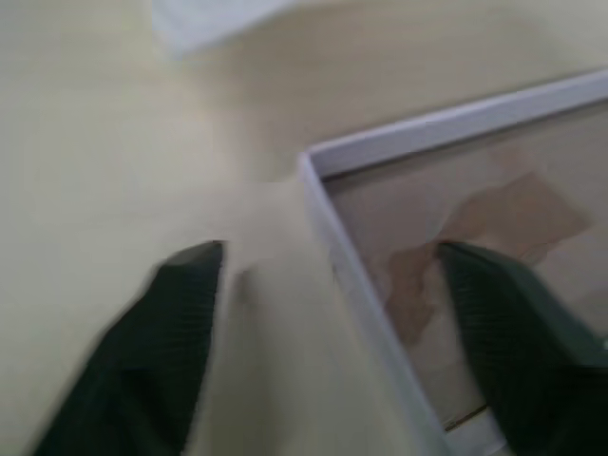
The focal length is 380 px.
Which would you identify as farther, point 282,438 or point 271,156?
point 271,156

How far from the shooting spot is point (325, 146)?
0.128m

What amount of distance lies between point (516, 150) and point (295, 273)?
0.108 m

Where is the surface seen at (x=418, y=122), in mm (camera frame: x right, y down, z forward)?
(45, -40, 140)

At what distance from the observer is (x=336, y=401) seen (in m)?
0.101

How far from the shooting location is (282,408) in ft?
0.324

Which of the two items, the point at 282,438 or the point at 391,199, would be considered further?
the point at 391,199

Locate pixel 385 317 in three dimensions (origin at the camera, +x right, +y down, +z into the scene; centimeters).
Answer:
(2.5, 2.6, 11.0)

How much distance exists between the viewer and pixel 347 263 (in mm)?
109

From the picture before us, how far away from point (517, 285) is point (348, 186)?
72 millimetres

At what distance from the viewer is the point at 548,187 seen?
148mm

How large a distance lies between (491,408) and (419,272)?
0.166ft

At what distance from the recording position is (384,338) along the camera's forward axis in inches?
3.89

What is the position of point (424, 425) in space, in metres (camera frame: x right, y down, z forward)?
(0.029, 0.045, 0.085)

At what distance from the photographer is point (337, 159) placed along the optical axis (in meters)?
0.131

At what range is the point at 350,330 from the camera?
4.35 inches

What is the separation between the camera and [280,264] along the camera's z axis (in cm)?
11.9

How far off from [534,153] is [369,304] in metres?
0.108

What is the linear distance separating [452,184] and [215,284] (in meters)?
0.098
